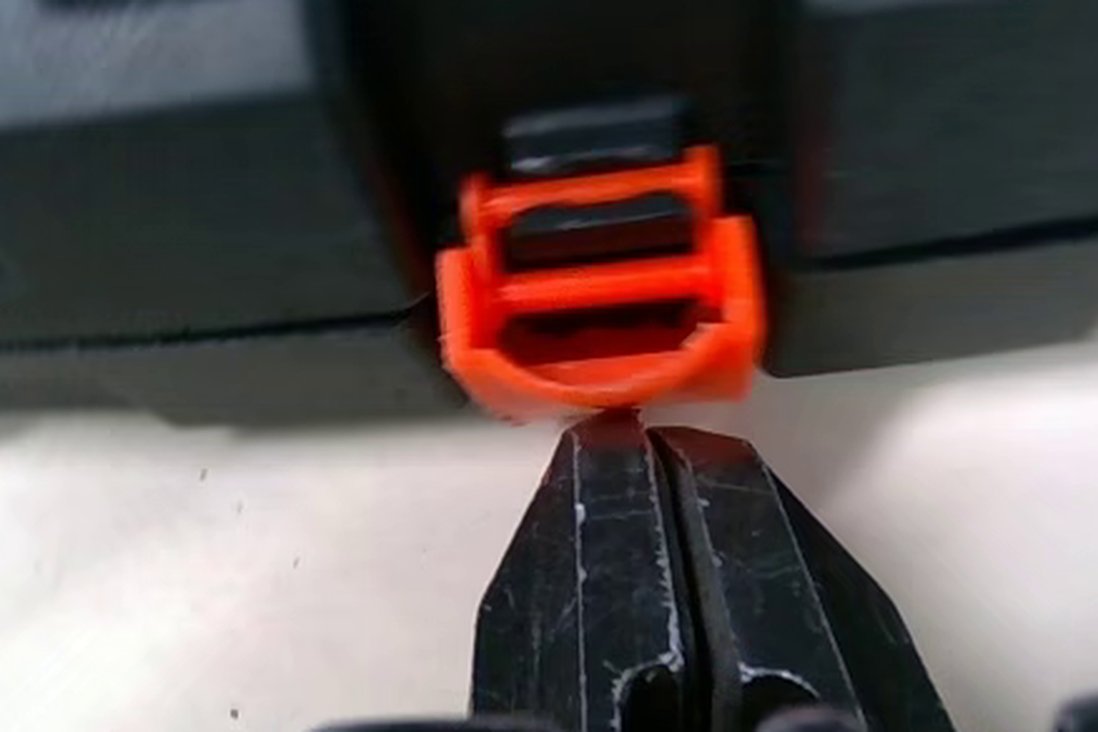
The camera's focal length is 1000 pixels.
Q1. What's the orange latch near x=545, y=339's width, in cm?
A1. ~2.6 centimetres

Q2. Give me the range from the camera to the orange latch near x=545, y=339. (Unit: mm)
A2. ~90 millimetres

